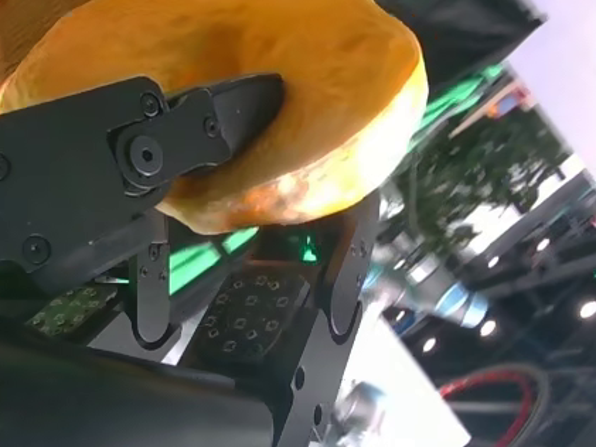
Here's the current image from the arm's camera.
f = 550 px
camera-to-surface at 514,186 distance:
15 ft.
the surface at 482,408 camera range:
17 ft.
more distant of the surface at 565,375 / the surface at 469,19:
The surface at 565,375.
